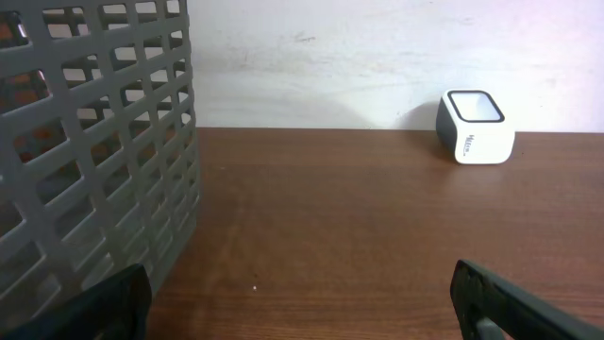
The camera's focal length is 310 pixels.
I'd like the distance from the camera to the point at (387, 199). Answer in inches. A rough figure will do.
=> 16 in
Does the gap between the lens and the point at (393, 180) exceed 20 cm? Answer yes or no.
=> yes
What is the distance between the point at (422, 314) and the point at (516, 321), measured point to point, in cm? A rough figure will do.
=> 22 cm
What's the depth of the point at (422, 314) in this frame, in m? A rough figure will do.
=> 0.26 m
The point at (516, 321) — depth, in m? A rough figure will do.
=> 0.07 m
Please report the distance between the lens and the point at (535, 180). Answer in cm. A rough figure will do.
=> 44 cm
